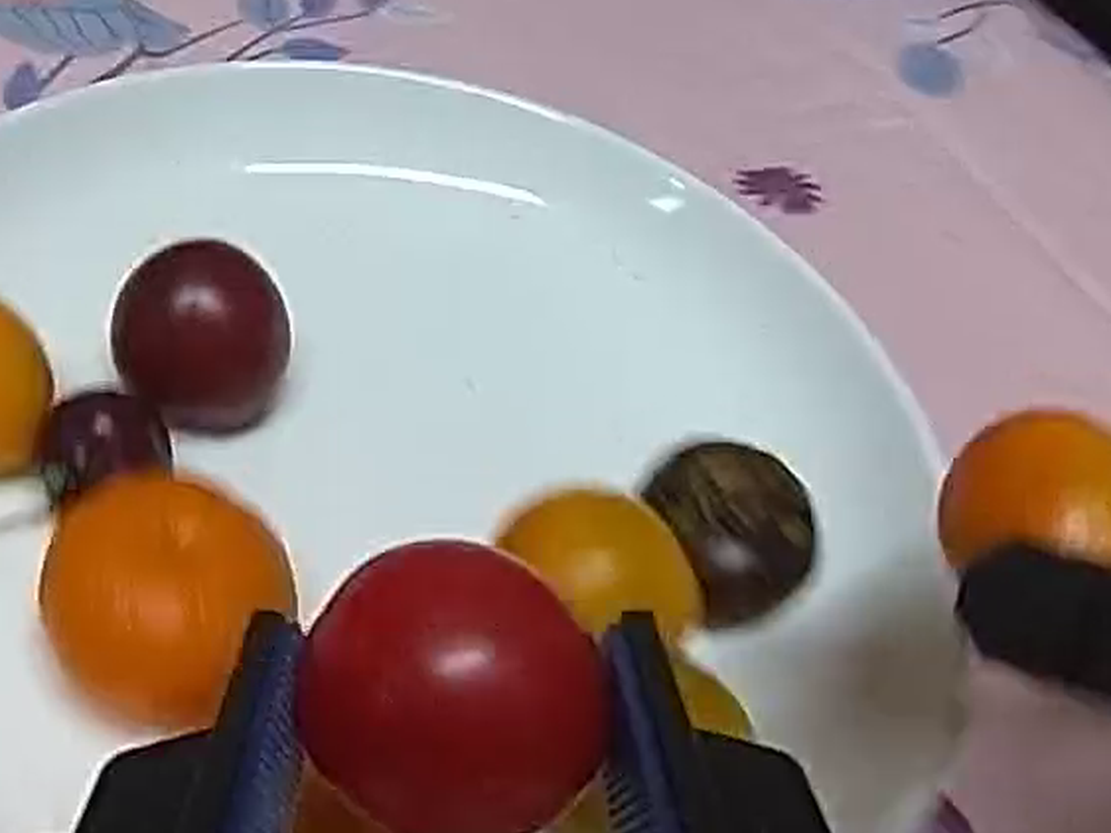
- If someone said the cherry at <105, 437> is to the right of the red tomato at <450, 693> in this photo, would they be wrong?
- yes
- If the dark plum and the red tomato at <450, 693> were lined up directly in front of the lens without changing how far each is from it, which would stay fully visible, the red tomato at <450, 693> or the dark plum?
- the red tomato
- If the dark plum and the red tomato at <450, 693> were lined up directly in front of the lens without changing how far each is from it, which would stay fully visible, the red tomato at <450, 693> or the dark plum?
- the red tomato
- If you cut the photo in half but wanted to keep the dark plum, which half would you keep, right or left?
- left
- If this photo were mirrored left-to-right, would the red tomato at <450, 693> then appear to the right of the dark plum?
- no
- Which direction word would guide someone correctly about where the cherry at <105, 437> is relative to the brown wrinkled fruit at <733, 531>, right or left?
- left
